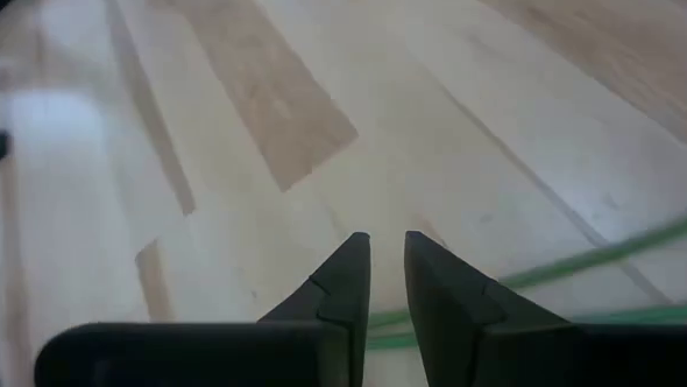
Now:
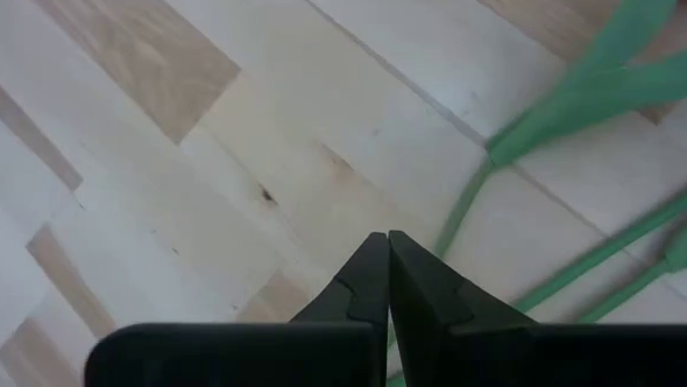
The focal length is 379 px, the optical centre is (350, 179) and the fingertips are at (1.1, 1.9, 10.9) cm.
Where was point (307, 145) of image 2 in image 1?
[408, 219]
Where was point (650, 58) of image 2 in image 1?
out of view
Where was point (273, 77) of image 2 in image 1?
[387, 147]
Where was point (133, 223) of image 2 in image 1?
[225, 258]
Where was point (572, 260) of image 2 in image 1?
out of view
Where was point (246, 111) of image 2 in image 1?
[354, 174]
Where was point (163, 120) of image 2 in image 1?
[277, 168]
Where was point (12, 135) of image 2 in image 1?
[156, 157]
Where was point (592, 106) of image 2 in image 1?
out of view
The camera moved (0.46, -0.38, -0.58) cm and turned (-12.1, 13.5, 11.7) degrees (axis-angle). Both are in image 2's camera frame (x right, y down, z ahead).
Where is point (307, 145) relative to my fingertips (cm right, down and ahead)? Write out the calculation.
Same point in image 1: (408, 219)
Lens distortion: small
With the camera's turn undone = (408, 219) rotated by (12.1, -13.5, -11.7) degrees = (317, 135)
Shift in x = 317 - 307 = 10 px
Pixels from centre = 317 - 350 = -33 px
Depth = (focal length * move right - pixels from centre * move ahead) / shift = (379 * 0.46 - (-33) * (-0.58)) / 10 = (174.34 - 19.14) / 10 = 155.2 / 10 = 15.5 cm
Right of the camera = (x - centre x) * depth / focal length = (307 - 350) * 15.5 / 379 = -1.8 cm
Down from the camera = (y - centre y) * depth / focal length = (145 - 179) * 15.5 / 379 = -1.4 cm
From the fingertips = (right, down, depth) - fingertips = (-1.8, -1.4, 15.5) - (1.1, 1.9, 10.9) = (-2.9, -3.3, 4.6) cm
Between the fingers? no
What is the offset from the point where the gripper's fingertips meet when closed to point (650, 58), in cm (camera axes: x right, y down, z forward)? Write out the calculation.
Same point in image 1: out of view, so can't triangulate
Depth ~ 14.3 cm
Right of the camera ~ 11.5 cm
Down from the camera ~ -4.6 cm
From the fingertips = (right, down, depth) - fingertips = (11.5, -4.6, 14.3) - (1.1, 1.9, 10.9) = (10.4, -6.5, 3.4) cm
Between the fingers? no
